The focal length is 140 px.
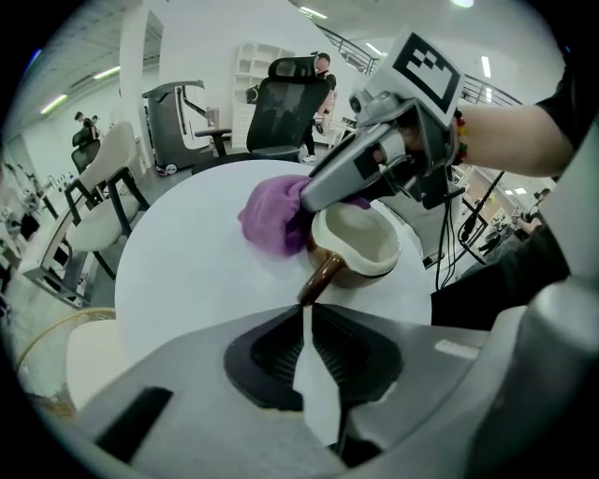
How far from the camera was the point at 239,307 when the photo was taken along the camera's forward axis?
13.2cm

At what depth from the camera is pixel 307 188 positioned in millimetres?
121

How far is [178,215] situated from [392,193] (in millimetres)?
315

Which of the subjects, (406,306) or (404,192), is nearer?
(404,192)

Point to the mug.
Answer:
[360, 248]

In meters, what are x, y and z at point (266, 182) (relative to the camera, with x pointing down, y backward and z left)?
(-0.056, -0.139, 0.040)

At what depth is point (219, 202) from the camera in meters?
0.221

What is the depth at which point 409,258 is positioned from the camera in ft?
0.745

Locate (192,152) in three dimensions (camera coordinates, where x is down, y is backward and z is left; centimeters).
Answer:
(-105.1, -134.1, 141.2)

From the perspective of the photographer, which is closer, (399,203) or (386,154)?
(386,154)

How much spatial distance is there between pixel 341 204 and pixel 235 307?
0.153 meters

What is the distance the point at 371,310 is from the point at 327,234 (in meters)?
0.125

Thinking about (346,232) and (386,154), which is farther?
(346,232)

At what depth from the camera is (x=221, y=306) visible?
0.420ft

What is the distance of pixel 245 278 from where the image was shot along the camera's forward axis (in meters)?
0.154

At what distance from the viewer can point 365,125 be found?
121mm

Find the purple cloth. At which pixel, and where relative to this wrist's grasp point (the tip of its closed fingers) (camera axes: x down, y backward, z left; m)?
(272,216), offset (-0.072, -0.020, 0.038)

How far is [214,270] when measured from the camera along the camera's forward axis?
0.493 ft

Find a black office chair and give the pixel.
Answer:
(291, 104)

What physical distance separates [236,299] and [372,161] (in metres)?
0.184
